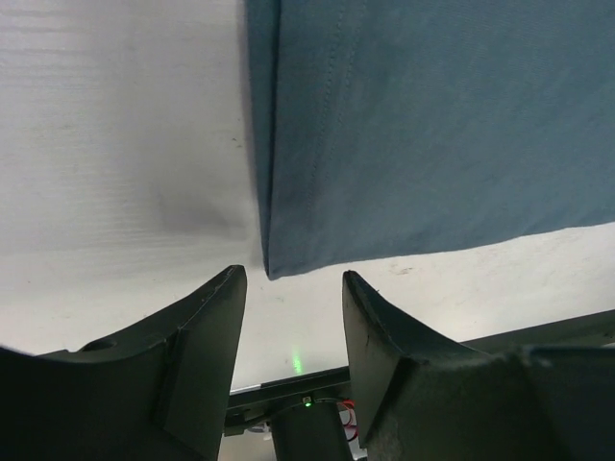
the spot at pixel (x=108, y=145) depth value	11.3 centimetres.
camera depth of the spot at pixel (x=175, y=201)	13.6 centimetres.
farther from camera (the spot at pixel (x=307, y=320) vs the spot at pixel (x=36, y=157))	The spot at pixel (x=307, y=320).
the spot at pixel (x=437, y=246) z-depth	20.8 centimetres.
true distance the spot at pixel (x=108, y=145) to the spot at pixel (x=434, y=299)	22.3 centimetres.
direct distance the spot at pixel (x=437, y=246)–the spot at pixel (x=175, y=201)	14.1 centimetres.
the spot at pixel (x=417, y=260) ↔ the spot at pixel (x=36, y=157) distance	18.2 centimetres.
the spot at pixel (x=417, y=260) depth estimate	21.6 centimetres.
